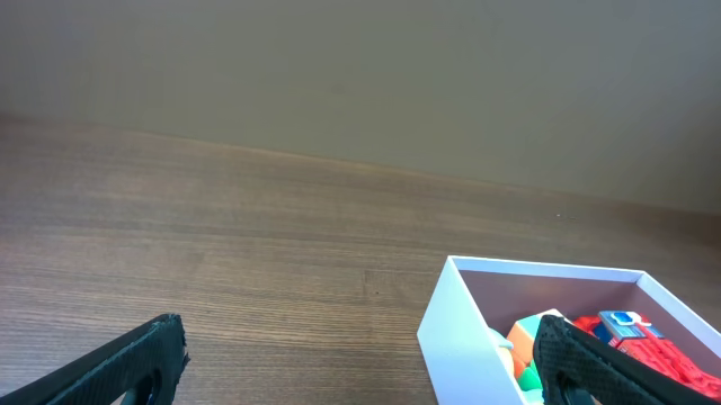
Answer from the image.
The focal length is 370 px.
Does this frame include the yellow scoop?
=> no
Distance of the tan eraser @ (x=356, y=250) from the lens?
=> not found
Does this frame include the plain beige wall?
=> yes
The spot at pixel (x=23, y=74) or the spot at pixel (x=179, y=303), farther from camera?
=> the spot at pixel (x=23, y=74)
